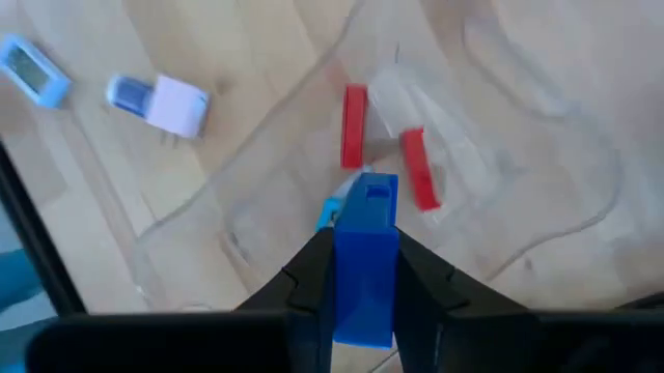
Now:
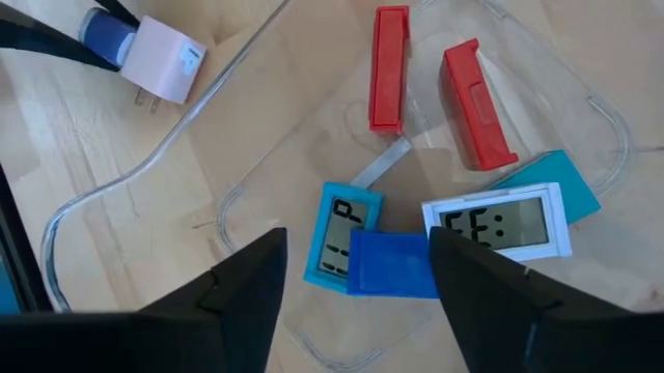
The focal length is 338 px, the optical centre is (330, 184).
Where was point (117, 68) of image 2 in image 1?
[141, 116]
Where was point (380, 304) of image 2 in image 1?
hidden
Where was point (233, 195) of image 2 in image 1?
[240, 210]
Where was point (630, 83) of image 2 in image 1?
[509, 127]
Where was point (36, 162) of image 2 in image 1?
[64, 189]
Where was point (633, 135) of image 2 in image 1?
[512, 161]
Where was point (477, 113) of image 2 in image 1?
[412, 154]
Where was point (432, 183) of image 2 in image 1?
hidden
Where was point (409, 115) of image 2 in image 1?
[369, 149]
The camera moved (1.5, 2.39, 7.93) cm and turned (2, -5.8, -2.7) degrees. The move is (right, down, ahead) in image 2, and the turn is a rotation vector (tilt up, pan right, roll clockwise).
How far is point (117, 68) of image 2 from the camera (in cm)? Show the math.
In image 1: (141, 116)
Lens distortion: small
Corrected for the turn = (141, 116) rotated by (-2, 5.8, 2.7) degrees = (188, 124)
Parallax in x = 188 − 117 = 71 px
Pixels from centre = 188 − 330 = -142 px
Depth = (focal length × move right − pixels from centre × move ahead) ÷ parallax = (338 × 1.5 − (-142) × 7.93) ÷ 71 = (507 − (-1126.06)) ÷ 71 = 1633.06 ÷ 71 = 23.0 cm
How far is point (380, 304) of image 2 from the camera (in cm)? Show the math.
In image 1: hidden, so can't triangulate
Estimated depth ≈ 21.1 cm
